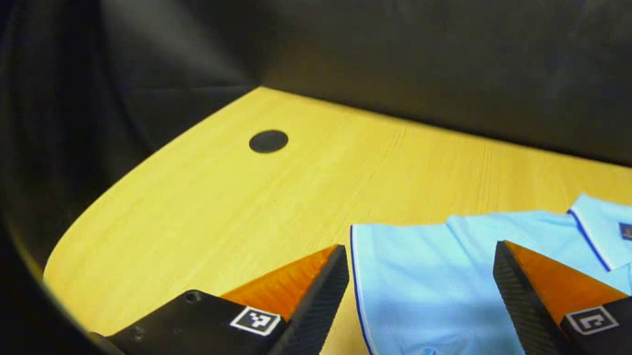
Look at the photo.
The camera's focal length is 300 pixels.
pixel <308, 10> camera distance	13 in
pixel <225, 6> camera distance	15 in
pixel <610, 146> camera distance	10 in
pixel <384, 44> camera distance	12 in
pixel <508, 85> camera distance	11 in
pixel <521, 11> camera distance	8 in
